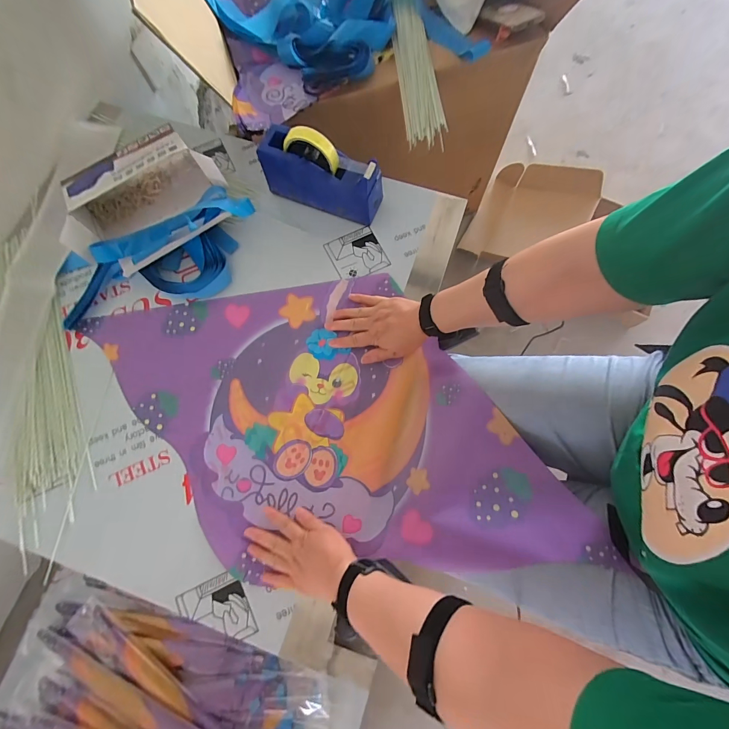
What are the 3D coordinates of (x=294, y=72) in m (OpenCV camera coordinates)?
(-0.135, -0.567, 0.676)

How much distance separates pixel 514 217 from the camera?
3.655 ft

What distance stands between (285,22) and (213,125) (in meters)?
0.439

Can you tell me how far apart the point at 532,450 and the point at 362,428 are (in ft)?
0.815

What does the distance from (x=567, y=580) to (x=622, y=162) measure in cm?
133.8

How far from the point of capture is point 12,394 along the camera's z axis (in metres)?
0.586

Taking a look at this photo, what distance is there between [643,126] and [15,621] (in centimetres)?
238.2

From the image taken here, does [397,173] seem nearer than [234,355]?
No

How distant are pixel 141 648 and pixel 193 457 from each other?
1.822 ft

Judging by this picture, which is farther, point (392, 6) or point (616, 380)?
point (392, 6)

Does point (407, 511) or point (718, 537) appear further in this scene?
point (407, 511)

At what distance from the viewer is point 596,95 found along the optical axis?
1.179 m

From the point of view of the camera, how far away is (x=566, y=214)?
3.478 feet

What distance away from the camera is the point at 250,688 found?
73.2 centimetres

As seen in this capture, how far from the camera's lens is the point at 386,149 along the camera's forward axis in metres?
0.797

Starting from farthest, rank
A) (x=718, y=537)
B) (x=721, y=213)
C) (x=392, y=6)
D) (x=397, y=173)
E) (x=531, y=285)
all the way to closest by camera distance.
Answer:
1. (x=397, y=173)
2. (x=392, y=6)
3. (x=531, y=285)
4. (x=721, y=213)
5. (x=718, y=537)

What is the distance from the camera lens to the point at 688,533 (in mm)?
219

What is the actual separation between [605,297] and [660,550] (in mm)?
219

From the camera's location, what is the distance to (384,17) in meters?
0.642

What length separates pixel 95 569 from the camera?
0.500 metres

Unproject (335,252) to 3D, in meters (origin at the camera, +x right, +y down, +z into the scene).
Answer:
(-0.050, -0.201, 0.620)

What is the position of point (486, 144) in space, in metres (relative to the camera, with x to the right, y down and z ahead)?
(0.311, -0.556, 0.868)

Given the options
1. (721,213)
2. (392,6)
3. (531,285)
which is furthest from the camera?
(392,6)
